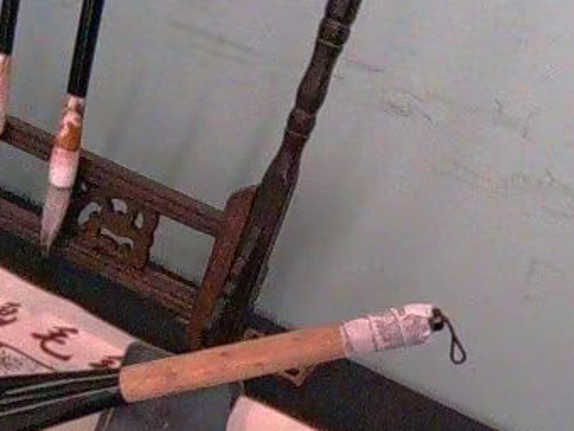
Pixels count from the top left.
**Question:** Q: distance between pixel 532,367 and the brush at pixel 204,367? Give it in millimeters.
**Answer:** 257

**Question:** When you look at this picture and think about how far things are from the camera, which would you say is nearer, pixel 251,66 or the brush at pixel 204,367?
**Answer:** brush at pixel 204,367

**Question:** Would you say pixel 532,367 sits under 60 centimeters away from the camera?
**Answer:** Yes

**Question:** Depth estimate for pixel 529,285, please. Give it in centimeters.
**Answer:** 39.3

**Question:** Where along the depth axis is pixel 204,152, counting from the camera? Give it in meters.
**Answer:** 0.451

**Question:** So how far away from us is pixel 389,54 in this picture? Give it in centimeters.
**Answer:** 38.9

